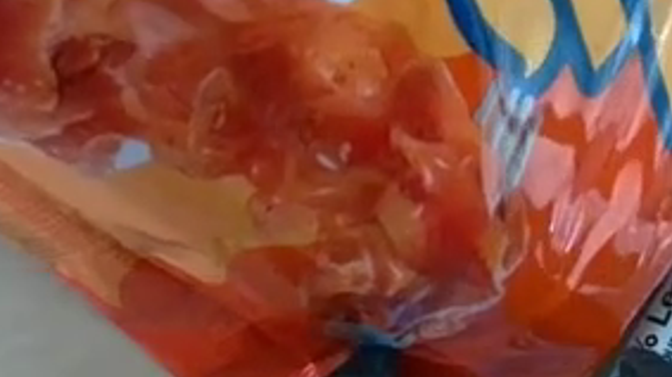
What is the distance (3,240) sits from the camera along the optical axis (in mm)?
81

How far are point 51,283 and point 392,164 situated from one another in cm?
3.7

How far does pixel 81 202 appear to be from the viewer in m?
0.08

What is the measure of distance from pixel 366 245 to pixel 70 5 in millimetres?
34

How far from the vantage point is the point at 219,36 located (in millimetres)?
69

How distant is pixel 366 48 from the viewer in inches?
2.83

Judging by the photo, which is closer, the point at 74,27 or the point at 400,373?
the point at 74,27

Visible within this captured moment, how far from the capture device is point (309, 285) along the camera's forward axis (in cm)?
8.1

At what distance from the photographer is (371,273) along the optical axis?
0.08 metres

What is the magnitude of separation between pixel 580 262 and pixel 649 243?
1.1 cm

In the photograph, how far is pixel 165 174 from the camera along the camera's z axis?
0.07 m

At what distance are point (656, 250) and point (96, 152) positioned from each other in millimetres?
63

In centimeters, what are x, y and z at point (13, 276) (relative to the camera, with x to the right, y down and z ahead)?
(-3.2, 0.9, 8.1)

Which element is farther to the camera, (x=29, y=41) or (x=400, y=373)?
(x=400, y=373)

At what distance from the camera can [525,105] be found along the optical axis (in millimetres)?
78

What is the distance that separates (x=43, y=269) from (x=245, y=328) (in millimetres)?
21

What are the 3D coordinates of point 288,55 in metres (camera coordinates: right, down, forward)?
(-0.004, -0.012, 0.071)

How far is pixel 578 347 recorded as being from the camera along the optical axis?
0.292ft

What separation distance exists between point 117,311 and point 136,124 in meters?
0.02

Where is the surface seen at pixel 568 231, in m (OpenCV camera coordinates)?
(0.026, 0.005, 0.083)
